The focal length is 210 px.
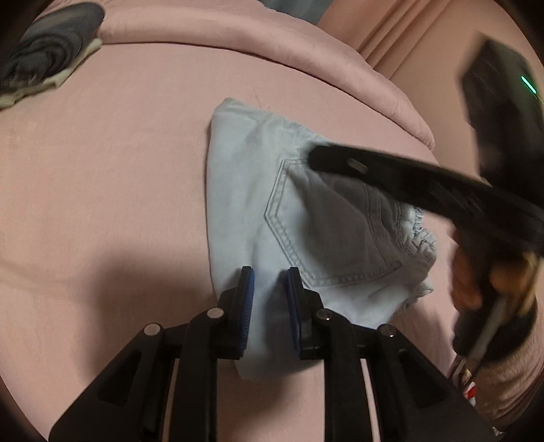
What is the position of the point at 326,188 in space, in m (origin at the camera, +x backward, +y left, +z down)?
(-0.173, -0.045, -0.029)

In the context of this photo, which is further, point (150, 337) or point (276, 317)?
point (276, 317)

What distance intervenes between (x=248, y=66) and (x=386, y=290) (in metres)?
0.396

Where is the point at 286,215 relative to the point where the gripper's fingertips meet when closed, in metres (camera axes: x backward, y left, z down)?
(-0.038, -0.010, -0.041)

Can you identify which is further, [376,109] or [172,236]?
[376,109]

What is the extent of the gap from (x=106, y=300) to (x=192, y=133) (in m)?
0.162

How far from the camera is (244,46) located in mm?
306

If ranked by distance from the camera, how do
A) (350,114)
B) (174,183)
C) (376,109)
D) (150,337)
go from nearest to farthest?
1. (150,337)
2. (174,183)
3. (350,114)
4. (376,109)

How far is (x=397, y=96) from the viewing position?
52.2cm

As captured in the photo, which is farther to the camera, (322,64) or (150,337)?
(322,64)

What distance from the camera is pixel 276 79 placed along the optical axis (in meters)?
0.312

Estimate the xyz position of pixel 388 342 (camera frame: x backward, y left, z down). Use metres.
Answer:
(-0.061, -0.043, 0.045)

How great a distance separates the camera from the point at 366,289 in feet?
0.526

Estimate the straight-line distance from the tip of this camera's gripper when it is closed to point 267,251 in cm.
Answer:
2.6

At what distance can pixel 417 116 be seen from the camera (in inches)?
22.58

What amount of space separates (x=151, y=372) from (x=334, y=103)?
1.507 ft

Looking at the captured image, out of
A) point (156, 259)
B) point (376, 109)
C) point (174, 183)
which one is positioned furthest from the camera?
point (376, 109)

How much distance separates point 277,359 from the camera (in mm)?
120

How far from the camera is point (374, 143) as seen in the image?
0.352 m

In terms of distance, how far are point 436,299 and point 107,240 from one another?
0.383 metres

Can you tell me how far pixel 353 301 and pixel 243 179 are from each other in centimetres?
13.5

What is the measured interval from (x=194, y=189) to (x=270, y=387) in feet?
0.515

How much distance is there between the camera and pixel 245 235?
0.153 meters

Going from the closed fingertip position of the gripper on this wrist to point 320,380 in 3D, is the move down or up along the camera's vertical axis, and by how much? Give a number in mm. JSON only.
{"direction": "down", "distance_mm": 86}

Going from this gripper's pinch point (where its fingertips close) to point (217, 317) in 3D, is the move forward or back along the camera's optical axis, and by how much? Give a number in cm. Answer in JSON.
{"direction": "back", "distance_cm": 5.6}

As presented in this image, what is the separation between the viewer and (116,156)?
13.5cm

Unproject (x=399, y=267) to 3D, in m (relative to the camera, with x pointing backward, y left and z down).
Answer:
(-0.171, -0.120, 0.042)
